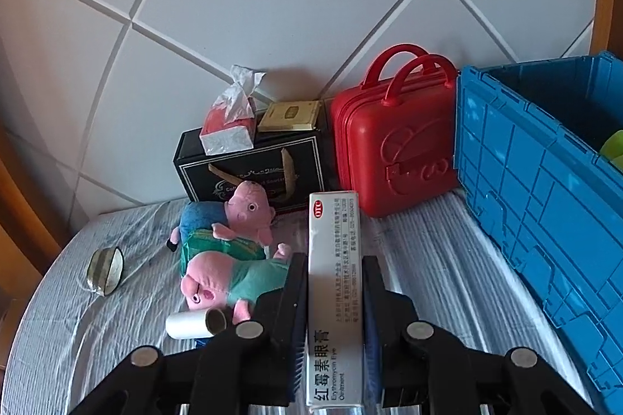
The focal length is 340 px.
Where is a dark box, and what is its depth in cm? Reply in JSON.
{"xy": [262, 164], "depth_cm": 62.2}
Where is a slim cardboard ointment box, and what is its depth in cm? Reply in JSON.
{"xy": [332, 259], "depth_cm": 11.0}
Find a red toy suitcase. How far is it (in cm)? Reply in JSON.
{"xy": [394, 129], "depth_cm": 53.6}
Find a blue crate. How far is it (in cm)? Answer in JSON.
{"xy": [544, 201], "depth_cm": 35.5}
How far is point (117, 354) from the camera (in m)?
0.468
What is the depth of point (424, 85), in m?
0.581
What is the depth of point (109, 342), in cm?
48.5
